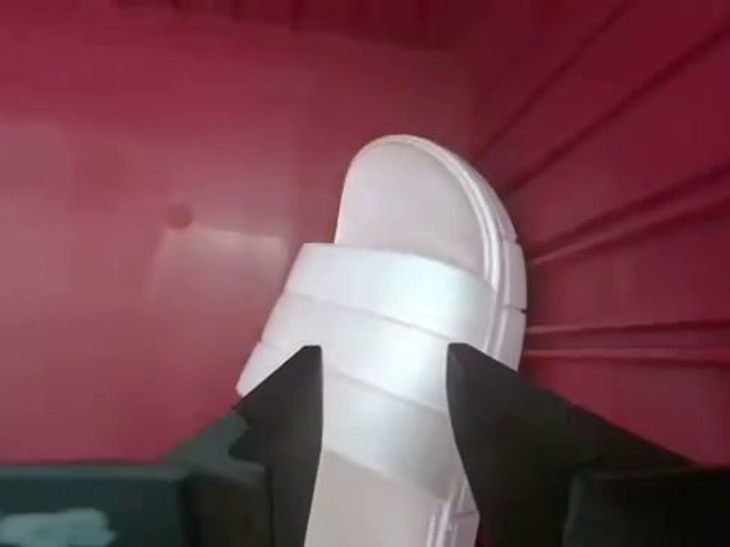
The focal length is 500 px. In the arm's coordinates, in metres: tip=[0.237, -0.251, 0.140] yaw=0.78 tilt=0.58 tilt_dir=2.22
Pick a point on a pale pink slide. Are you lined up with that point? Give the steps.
Pale pink slide: pixel (403, 289)
Where the gripper would land: (356, 367)
Gap right in the picture ≈ 0.016 m
Gap up in the picture ≈ 0.026 m
Picture right, in the arm's axes = (cos(yaw), sin(yaw)) = (cos(0.78), sin(0.78)) = (0.711, 0.703)
Picture up, in the arm's axes = (-sin(yaw), cos(yaw)) = (-0.703, 0.711)
Move = gap right × picture right + gap up × picture up = 0.016 × (0.711, 0.703) + 0.026 × (-0.703, 0.711) = (-0.007, 0.030) m
Goal = tip + move = (0.237, -0.251) + (-0.007, 0.030) = (0.230, -0.221) m
Length of the move = √((-0.007)² + 0.030²) = 0.031 m
Lined up (within 0.02 m)? 0.031 ≥ 0.02, so no
